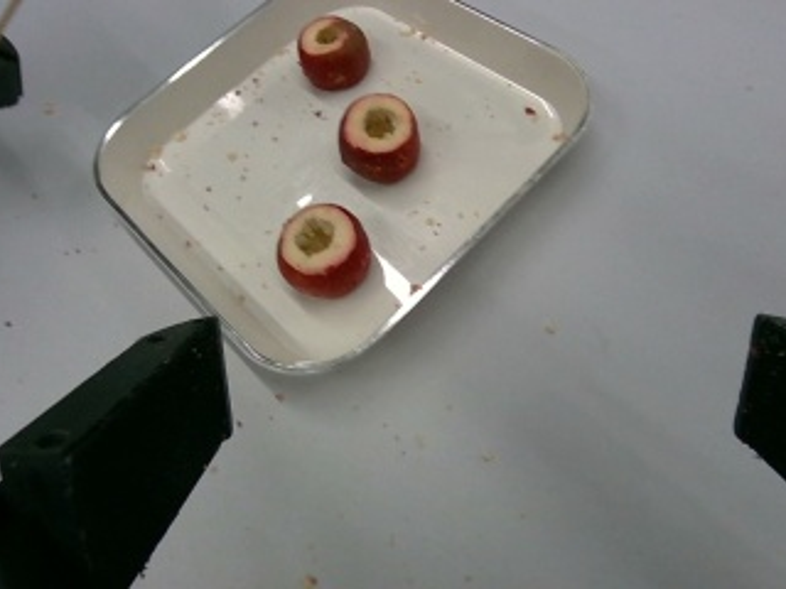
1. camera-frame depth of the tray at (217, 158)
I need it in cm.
The depth is 21.8 cm.
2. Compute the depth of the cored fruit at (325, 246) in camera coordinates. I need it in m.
Somewhere near 0.172 m.
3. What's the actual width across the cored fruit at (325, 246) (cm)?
I'd say 2.9 cm.
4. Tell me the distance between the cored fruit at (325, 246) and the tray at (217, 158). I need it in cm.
8.2 cm or so.
